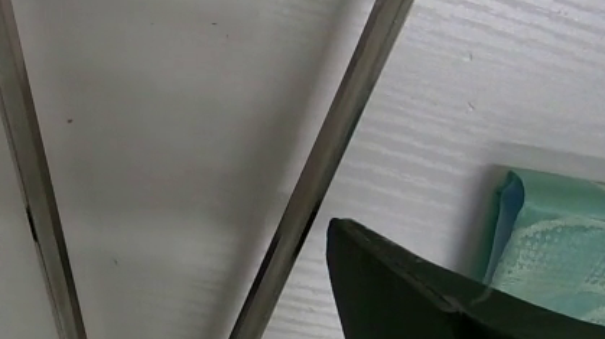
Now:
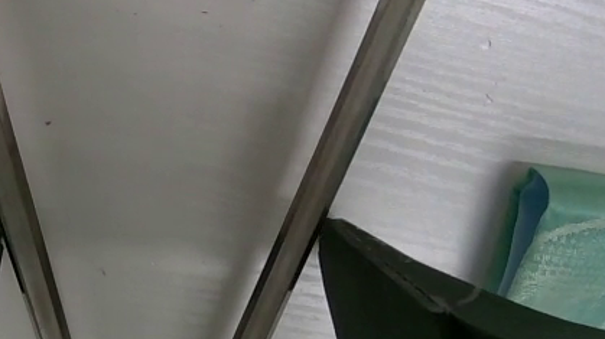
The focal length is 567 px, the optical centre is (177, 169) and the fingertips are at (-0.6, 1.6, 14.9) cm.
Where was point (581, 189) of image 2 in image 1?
[554, 190]
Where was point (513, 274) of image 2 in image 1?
[494, 268]
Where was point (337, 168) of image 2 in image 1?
[330, 164]
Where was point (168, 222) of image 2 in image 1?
[175, 216]
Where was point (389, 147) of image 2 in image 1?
[380, 150]
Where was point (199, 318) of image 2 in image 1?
[202, 307]
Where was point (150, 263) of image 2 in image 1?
[159, 254]
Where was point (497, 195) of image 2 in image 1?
[480, 196]
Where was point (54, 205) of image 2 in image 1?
[72, 197]
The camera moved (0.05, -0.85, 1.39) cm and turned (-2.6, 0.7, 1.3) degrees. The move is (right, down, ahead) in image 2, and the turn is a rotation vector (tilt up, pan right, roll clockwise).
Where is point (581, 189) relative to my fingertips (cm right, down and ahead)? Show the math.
Same point in image 1: (554, 190)
Lens distortion: small
With the camera's turn undone = (554, 190) rotated by (2.6, -0.7, -1.3) degrees = (544, 156)
Parallax in x = 544 - 581 = -37 px
Pixels from centre = 544 - 177 = 367 px
Depth = (focal length · move right - pixels from centre · move ahead) / parallax = (567 · 0.05 - 367 · 1.39) / (-37) = (28.35 - 510.13) / (-37) = -481.78 / (-37) = 13.0 cm
Right of the camera = (x - centre x) · depth / focal length = (581 - 177) · 13.0 / 567 = 9.3 cm
Down from the camera = (y - centre y) · depth / focal length = (189 - 169) · 13.0 / 567 = 0.5 cm
From the fingertips = (right, down, depth) - fingertips = (9.3, 0.5, 13.0) - (-0.6, 1.6, 14.9) = (9.9, -1.1, -1.9) cm
Between the fingers? no
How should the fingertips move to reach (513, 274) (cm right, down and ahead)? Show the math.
Same point in image 1: (494, 268)
Lens distortion: small
With the camera's turn undone = (494, 268) rotated by (2.6, -0.7, -1.3) degrees = (485, 234)
Parallax in y = 234 - 274 = -40 px
Pixels from centre = 234 - 169 = 65 px
Depth = (focal length · move down - pixels from centre · move ahead) / parallax = (567 · (-0.85) - 65 · 1.39) / (-40) = (-481.95 - 90.35) / (-40) = -572.3 / (-40) = 14.3 cm
Right of the camera = (x - centre x) · depth / focal length = (513 - 177) · 14.3 / 567 = 8.5 cm
Down from the camera = (y - centre y) · depth / focal length = (274 - 169) · 14.3 / 567 = 2.6 cm
From the fingertips = (right, down, depth) - fingertips = (8.5, 2.6, 14.3) - (-0.6, 1.6, 14.9) = (9.1, 1.0, -0.6) cm
Between the fingers? no
